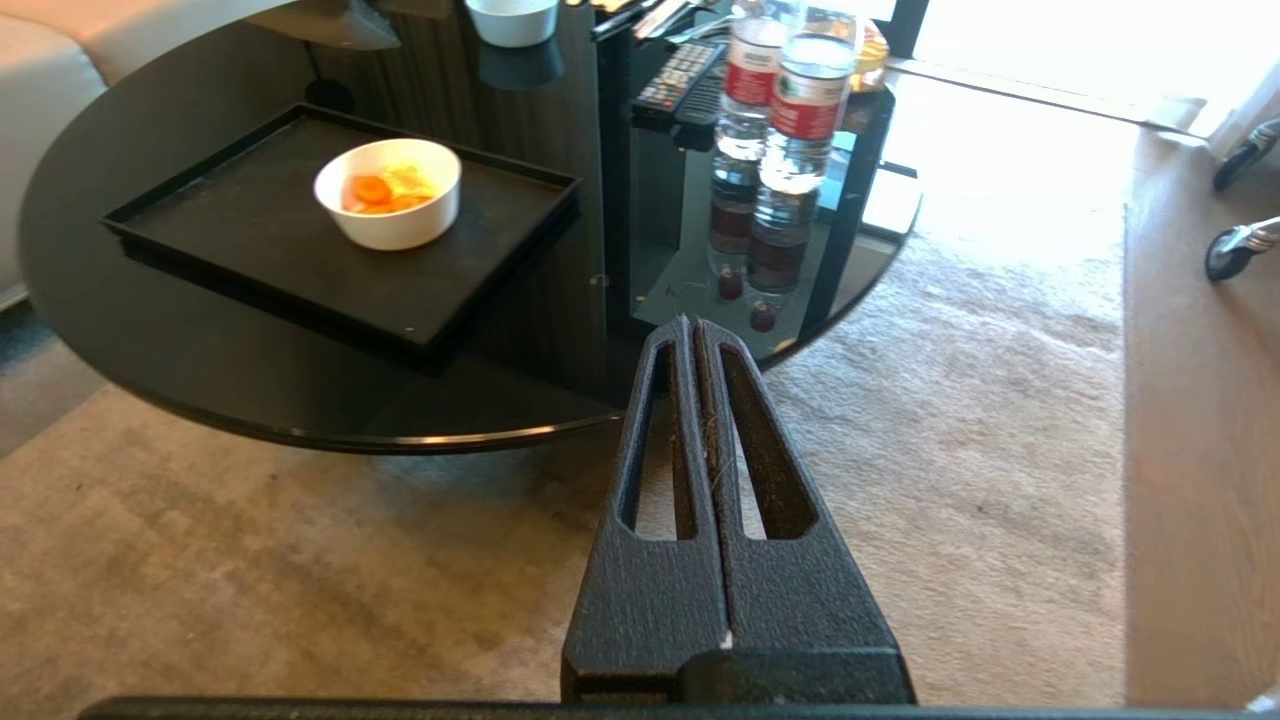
Would the centre of the photo get closer to the white dish @ 397,231 if the white dish @ 397,231 were nudged slightly rightward?
yes
If the photo were rotated a quarter turn counterclockwise, would the matte black tray @ 228,226 end up nearer the bottom or top?
bottom
